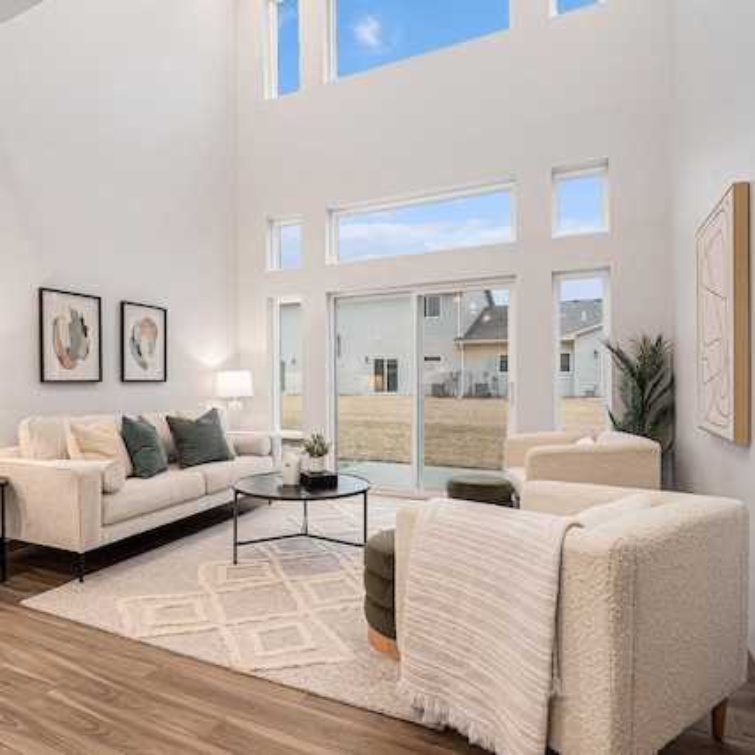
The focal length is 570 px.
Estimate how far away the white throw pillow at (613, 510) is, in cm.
169.7
